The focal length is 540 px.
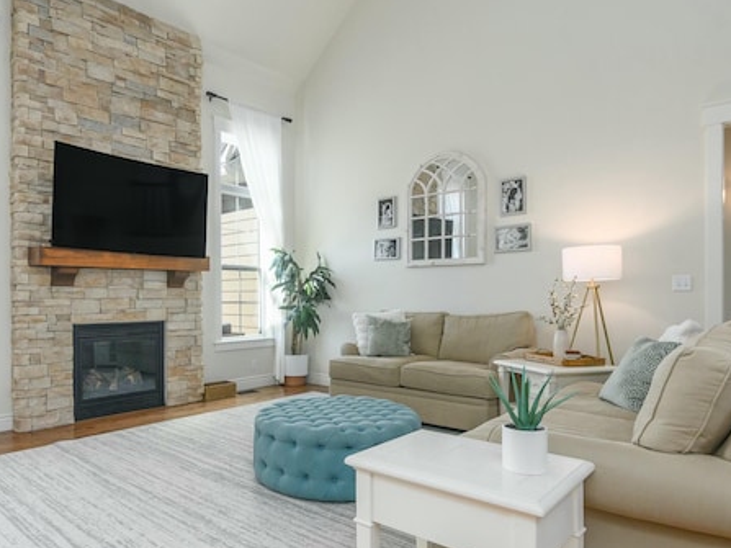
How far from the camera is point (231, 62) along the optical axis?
19.6 feet

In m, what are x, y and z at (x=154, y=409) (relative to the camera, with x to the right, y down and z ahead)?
(-2.03, 1.31, 4.97)

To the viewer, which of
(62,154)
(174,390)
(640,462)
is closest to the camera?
(640,462)

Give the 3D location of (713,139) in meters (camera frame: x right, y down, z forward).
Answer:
(2.52, -0.98, 4.26)

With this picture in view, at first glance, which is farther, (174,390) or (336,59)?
(336,59)

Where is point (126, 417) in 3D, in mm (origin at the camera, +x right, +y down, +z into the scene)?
(-2142, 1290, 4603)

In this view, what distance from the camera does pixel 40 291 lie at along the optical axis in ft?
13.8

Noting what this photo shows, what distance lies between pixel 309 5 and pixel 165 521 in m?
5.43

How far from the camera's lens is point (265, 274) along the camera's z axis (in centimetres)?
643

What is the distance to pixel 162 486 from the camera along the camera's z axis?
2979 mm

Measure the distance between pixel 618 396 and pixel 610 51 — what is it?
10.1ft

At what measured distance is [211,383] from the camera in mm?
5645

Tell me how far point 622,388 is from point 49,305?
421 cm

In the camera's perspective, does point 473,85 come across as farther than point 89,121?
Yes

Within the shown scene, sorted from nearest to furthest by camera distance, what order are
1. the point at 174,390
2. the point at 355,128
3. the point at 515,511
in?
1. the point at 515,511
2. the point at 174,390
3. the point at 355,128

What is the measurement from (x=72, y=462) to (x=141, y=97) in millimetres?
3393

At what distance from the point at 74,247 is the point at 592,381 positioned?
416cm

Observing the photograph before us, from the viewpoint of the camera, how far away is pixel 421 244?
566 cm

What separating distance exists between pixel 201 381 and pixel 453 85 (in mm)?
3955

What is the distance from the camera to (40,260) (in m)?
4.09

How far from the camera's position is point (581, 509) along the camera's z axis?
1662 mm

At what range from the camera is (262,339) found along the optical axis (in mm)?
6321

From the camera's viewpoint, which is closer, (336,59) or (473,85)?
(473,85)
